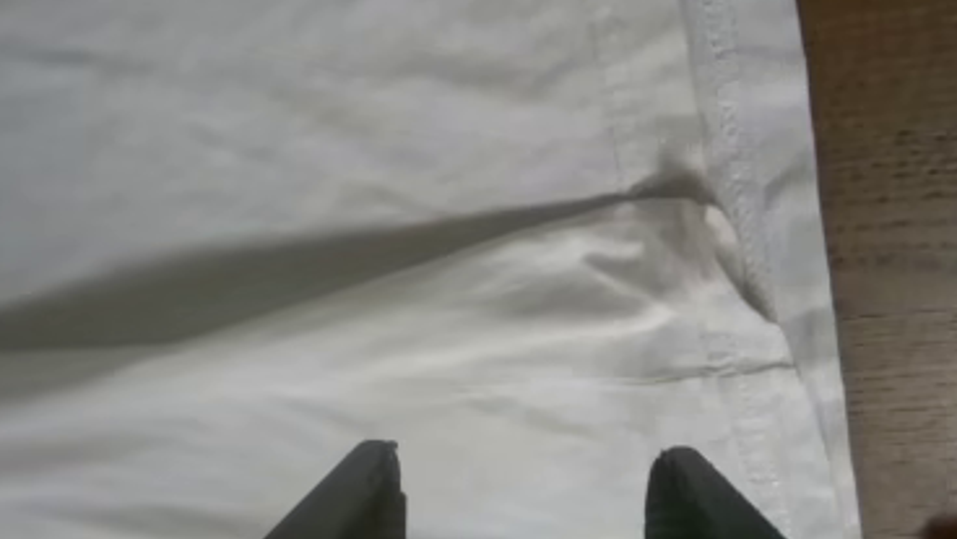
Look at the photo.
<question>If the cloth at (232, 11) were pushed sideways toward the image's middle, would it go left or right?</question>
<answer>right</answer>
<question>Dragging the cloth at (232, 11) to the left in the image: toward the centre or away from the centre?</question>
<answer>away from the centre</answer>
